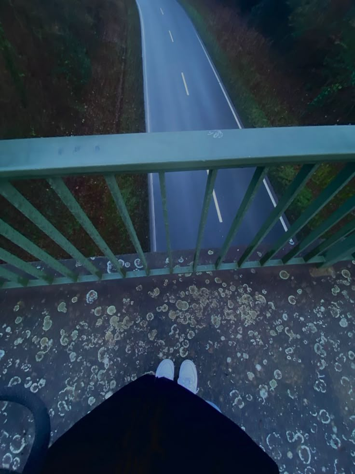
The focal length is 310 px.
What's the camera depth reading for point (32, 307)?
(1) 0.80 meters (2) 2.51 meters (3) 1.18 meters (4) 1.72 meters
Answer: 4
Find the distance between the railing vertical bar at (204, 213) and the camera.
(1) 2.48 meters (2) 1.26 meters
Answer: 2
I want to know how far the white sneaker at (188, 376) is from the camera.
(1) 1.00 meters (2) 0.42 meters (3) 1.54 meters (4) 0.65 meters
Answer: 3
At what distance from the camera does point (311, 149) appear?
(1) 0.49 meters (2) 0.13 meters (3) 0.25 meters (4) 0.95 meters
Answer: 4
How far is the railing vertical bar at (204, 213) located from the white sneaker at (188, 376)?
(1) 1.56 meters (2) 0.83 meters (3) 0.44 meters
Answer: 2
Range to point (214, 384)?
(1) 1.07 meters (2) 2.31 meters (3) 1.57 meters
Answer: 3
